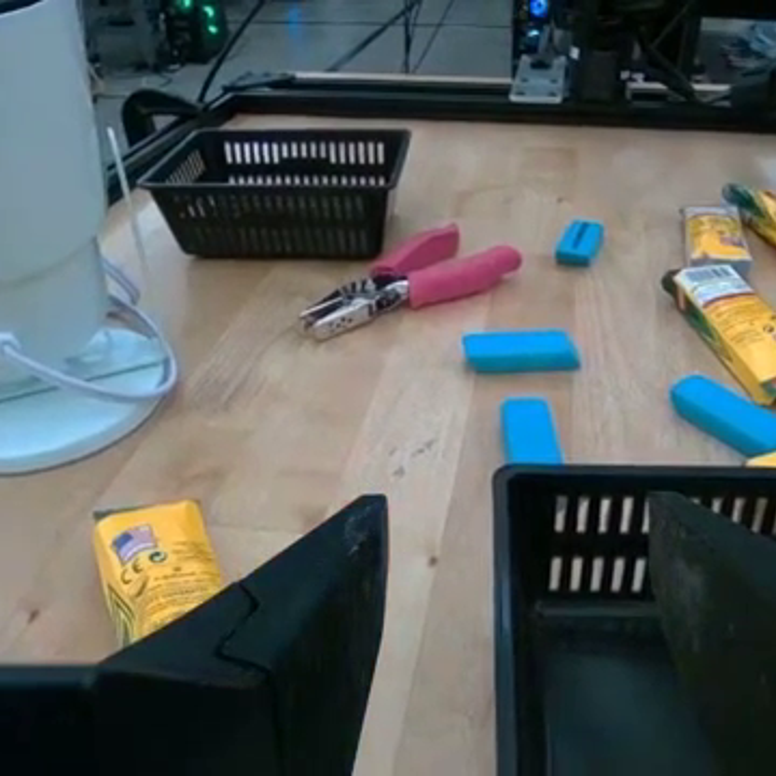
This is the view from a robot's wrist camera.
Imagine arms parked at each side of the frame. Which arm, right or left, would need to stretch more to reach the black tray at (596, 712)?
A: right B: left
B

If one arm comes in from the left edge of the photo and another from the right, which arm is nearer to the yellow crayon pack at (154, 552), left or right?
A: left B: right
A

